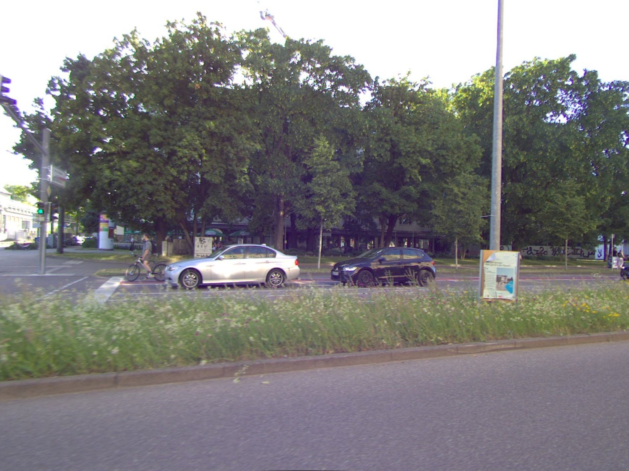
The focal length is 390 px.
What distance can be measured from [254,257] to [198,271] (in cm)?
183

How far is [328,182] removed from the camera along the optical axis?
23094 millimetres

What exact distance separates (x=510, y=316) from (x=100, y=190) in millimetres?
22338

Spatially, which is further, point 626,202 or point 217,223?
point 217,223

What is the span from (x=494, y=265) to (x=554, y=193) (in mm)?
28452

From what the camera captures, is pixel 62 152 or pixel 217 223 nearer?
pixel 62 152

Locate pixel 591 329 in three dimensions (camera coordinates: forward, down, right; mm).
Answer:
(6128, 1413, 4317)

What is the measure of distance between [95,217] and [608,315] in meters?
49.8

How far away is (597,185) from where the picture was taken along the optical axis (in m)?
36.2

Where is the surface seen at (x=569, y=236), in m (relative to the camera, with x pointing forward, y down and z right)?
(38.36, 0.12, 24.94)

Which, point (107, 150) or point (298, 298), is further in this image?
point (107, 150)

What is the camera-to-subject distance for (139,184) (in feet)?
68.5

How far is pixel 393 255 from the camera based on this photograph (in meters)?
14.5

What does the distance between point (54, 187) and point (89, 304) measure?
20.0 m

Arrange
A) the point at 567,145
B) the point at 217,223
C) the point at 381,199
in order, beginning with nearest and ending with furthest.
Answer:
1. the point at 381,199
2. the point at 567,145
3. the point at 217,223

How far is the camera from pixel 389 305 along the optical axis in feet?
18.3

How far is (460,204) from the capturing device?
84.9ft

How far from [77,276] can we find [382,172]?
68.1ft

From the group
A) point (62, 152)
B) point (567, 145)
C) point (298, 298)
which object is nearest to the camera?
point (298, 298)

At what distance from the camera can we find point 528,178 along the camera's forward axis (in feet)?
105

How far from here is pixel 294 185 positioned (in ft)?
78.3

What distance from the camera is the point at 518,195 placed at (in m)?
33.6

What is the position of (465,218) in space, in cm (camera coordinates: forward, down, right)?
(2533, -110, 979)
